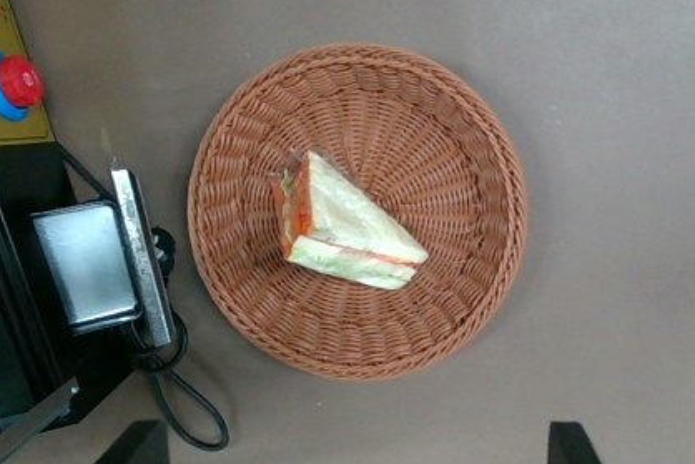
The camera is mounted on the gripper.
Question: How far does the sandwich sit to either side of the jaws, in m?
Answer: Left 0.035 m

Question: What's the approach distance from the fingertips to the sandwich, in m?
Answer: 0.348 m

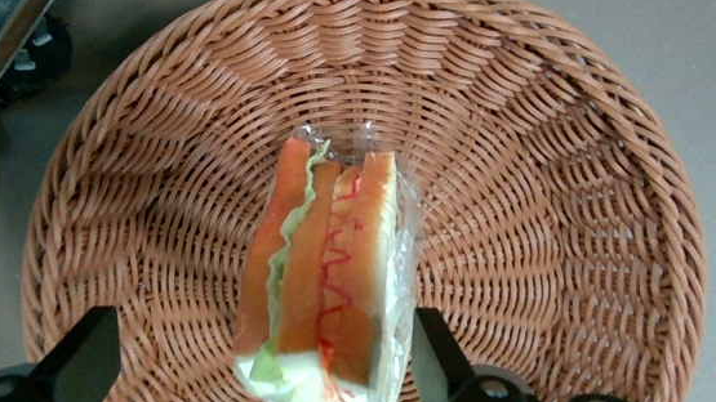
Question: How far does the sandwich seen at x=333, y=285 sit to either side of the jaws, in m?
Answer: Right 0.020 m

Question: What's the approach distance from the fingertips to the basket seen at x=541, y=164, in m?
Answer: 0.093 m

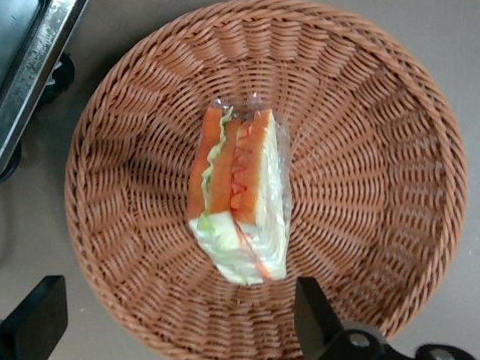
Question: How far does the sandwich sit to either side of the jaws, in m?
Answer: Right 0.028 m

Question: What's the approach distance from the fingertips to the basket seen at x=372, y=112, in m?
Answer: 0.158 m

